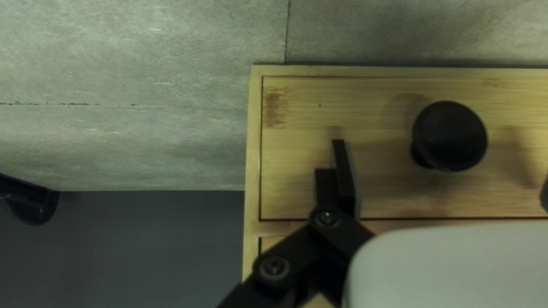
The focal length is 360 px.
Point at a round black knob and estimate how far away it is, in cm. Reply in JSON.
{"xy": [449, 136], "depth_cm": 15.1}
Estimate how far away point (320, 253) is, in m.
0.102
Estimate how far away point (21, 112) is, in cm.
24.0
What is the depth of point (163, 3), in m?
0.140
